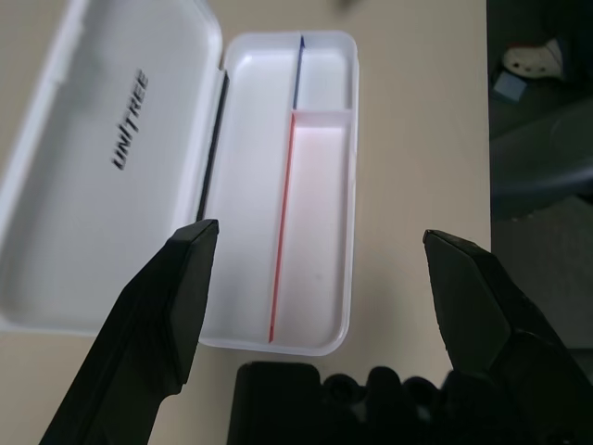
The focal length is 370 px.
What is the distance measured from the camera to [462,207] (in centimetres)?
19.8

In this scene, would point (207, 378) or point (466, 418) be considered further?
point (207, 378)

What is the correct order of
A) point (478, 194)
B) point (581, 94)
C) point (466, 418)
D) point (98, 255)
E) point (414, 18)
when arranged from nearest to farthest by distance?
point (466, 418)
point (98, 255)
point (478, 194)
point (414, 18)
point (581, 94)

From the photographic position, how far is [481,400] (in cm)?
6.0

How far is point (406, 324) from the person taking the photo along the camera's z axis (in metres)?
0.182

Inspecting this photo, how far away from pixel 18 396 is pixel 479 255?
232mm

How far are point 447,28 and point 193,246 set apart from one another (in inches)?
9.20

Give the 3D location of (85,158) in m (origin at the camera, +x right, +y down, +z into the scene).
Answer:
(-0.088, -0.027, 0.152)

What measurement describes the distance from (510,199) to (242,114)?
0.316 m

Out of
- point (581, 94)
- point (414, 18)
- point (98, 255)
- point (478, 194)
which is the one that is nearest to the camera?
point (98, 255)

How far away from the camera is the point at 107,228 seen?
16.0 cm

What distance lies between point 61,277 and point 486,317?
14.5 cm

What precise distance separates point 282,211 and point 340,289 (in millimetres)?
54

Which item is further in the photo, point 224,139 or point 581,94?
point 581,94

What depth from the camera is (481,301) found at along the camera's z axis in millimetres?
85

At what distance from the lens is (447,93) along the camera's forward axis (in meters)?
0.223

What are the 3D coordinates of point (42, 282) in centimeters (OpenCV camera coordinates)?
(-9.2, 2.1, 13.2)

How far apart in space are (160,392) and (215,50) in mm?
214

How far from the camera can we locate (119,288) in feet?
0.537

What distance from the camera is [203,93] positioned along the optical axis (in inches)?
8.90

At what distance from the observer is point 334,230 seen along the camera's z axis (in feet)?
0.658

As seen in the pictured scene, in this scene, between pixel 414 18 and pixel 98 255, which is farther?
pixel 414 18

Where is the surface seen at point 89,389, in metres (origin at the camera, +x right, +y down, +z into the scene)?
(-0.036, 0.029, 0.063)
